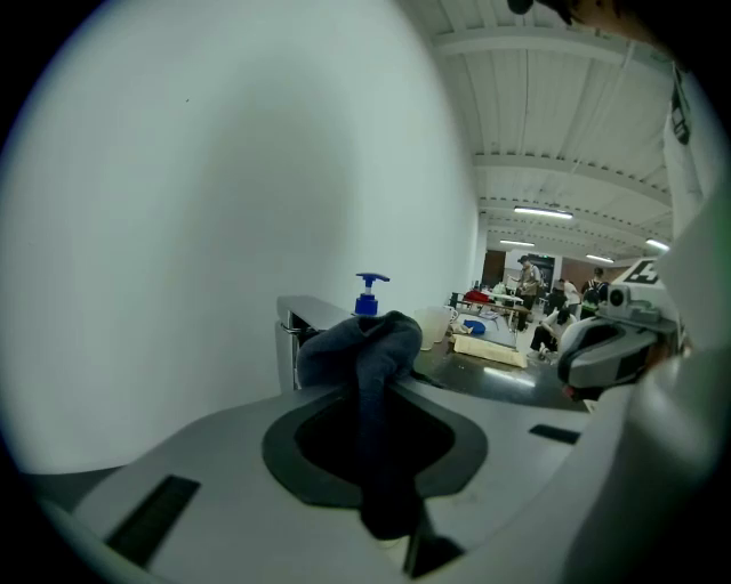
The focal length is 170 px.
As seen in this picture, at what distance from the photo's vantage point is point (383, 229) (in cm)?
38.1

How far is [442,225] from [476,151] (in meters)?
2.362

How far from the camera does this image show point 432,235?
0.692 meters

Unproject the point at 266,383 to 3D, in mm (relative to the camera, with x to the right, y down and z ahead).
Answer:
(-144, 130, 208)

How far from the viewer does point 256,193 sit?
6.28 inches

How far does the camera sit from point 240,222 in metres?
0.154

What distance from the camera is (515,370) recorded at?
341 mm

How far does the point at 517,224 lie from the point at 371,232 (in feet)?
17.295

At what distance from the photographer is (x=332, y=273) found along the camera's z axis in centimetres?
28.2

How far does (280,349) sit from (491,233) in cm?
544.8

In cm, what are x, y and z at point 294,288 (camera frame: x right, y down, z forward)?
(-10.2, -0.7, 22.8)

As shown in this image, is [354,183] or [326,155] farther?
[354,183]

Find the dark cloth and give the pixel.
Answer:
(363, 341)

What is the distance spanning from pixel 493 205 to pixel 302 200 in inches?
181.24

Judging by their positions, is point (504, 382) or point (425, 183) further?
point (425, 183)

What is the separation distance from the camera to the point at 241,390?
177mm

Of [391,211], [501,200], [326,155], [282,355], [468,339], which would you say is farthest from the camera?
[501,200]

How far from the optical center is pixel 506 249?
158.71 inches
